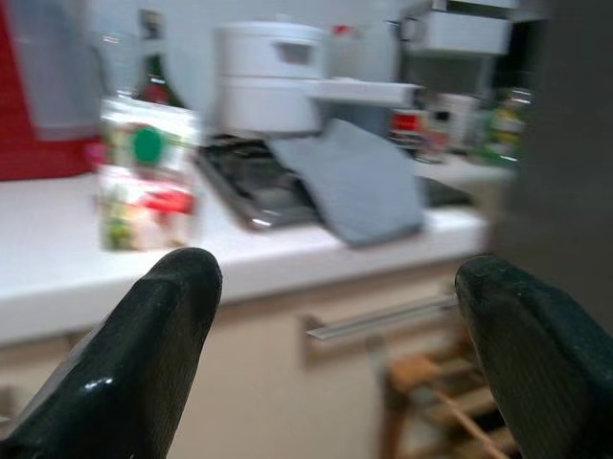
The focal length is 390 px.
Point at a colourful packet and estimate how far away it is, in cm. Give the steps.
Position in the image: (145, 176)
Edge pixels: (147, 251), (149, 103)
Size in pixels = √((149 - 147)² + (251 - 103)²) = 148 px
Actual size ≈ 12.2 cm
Distance from the camera = focal length · actual size / size in pixels = 390 · 12.2 / 148 = 32.1 cm
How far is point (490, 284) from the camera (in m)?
0.085
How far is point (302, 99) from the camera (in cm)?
60.5
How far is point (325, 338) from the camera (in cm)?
39.6
